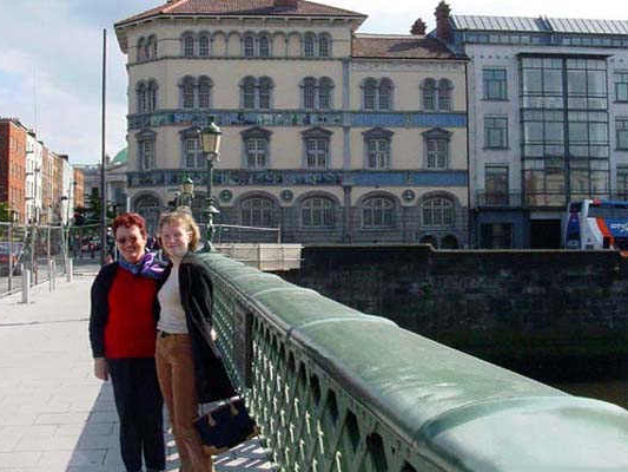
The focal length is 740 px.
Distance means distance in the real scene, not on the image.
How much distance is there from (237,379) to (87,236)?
60494 millimetres

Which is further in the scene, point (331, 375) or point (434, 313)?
point (434, 313)

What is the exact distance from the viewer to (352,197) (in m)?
41.7

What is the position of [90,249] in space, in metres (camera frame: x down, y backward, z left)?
(1.05, -57.13, 17.39)

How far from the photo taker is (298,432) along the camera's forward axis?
282cm

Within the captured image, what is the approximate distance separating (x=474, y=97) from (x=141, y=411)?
135 ft

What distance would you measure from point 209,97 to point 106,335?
37.4 m

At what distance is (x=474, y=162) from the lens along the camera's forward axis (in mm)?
43367

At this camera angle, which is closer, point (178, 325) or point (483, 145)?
point (178, 325)

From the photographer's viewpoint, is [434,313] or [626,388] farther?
[434,313]

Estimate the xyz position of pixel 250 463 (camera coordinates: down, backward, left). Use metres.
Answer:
(1.71, -5.55, 0.48)

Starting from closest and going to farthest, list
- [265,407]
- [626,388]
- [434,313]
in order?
[265,407], [626,388], [434,313]

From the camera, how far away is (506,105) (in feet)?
145

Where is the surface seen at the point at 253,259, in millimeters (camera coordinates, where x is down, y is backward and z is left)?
(649, -20863, 1698)

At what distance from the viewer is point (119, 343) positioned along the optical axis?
5.06 m

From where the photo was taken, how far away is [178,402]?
456 centimetres

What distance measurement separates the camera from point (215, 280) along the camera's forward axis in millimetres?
5889

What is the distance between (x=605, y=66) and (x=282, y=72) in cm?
1982

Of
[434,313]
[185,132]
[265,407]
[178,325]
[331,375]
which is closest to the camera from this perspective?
[331,375]

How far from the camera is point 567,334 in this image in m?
27.0

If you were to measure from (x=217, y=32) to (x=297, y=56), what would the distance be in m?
4.65

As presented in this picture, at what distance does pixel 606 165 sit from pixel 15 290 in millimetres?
35554

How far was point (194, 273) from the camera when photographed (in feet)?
16.3
